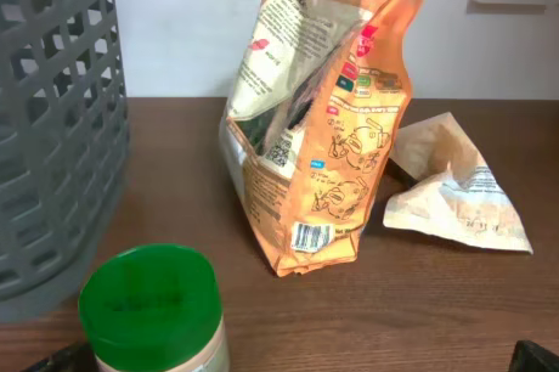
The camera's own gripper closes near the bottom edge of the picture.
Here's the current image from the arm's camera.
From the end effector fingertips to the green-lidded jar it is 5 inches.
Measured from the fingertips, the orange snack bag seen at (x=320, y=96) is 8 inches away.
